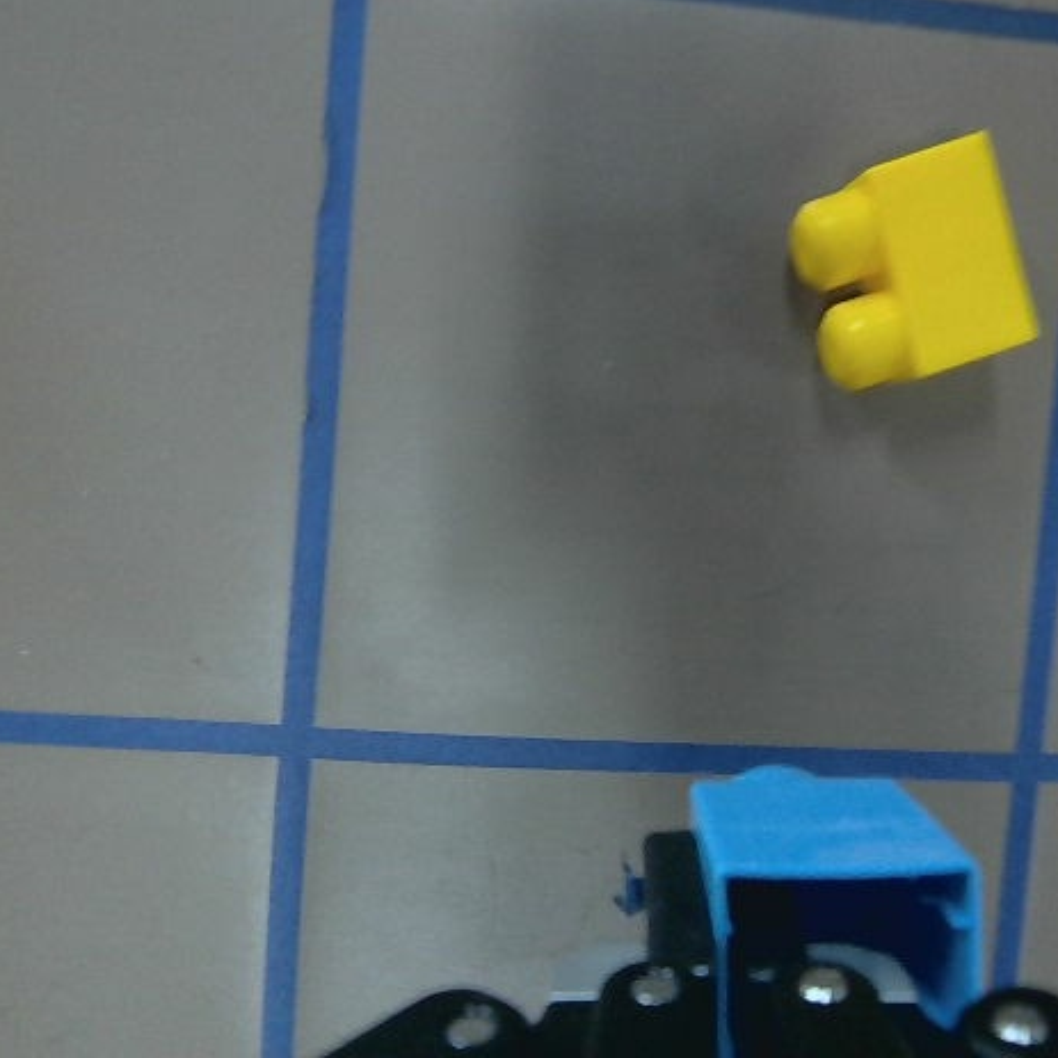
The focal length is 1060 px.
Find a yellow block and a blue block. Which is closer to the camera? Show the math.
Yellow block: pixel (924, 293), depth ≈ 31.0 cm
Blue block: pixel (832, 899), depth ≈ 13.5 cm
Comparison: 13.5 < 31.0
Closer: blue block
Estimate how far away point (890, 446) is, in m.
0.344
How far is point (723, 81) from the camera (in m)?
0.330
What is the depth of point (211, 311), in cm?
31.9
